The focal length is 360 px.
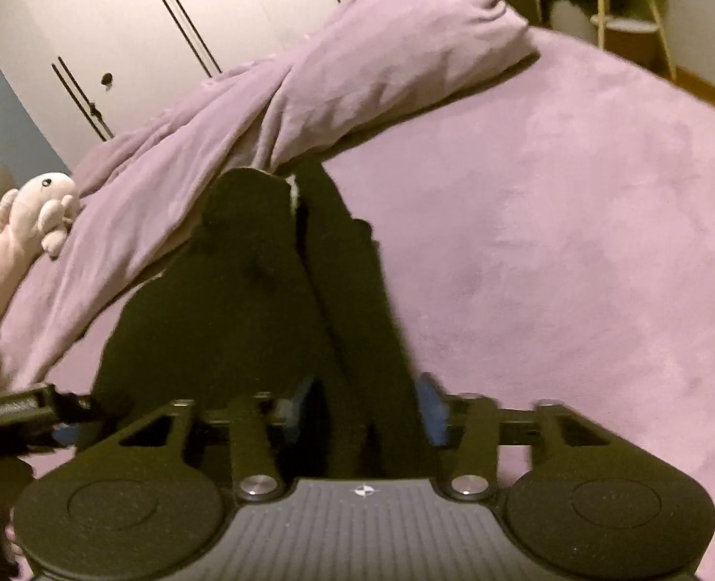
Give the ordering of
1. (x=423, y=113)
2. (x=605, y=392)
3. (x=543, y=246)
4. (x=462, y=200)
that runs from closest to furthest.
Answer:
(x=605, y=392) < (x=543, y=246) < (x=462, y=200) < (x=423, y=113)

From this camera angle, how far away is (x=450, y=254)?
21.6cm

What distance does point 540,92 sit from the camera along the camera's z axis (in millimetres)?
355

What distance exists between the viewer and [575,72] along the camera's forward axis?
38.6 cm

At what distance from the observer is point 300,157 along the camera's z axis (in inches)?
18.35

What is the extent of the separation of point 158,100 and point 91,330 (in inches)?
71.36

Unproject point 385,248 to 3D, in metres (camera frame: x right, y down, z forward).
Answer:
(0.019, -0.029, 0.247)

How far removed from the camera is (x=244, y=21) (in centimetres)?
141.0

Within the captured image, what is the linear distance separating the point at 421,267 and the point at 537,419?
150 mm

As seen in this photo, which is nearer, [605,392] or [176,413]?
[176,413]

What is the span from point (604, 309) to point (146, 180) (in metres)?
0.58

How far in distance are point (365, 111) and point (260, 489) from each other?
18.37 inches

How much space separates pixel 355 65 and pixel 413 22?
0.12m

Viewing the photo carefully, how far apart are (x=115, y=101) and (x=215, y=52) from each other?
0.68 meters

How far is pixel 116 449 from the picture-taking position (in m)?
0.06

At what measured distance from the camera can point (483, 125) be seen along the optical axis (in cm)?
33.2

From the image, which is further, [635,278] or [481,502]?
[635,278]

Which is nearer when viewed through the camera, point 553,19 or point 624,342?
point 624,342

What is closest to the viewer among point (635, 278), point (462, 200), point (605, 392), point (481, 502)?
point (481, 502)

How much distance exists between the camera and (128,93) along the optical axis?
4.943 ft

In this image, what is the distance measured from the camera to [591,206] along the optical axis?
0.19 m

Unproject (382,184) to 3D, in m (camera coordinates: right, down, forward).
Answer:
(0.023, -0.098, 0.318)

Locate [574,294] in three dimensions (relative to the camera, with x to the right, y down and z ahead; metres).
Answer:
(0.110, 0.002, 0.157)
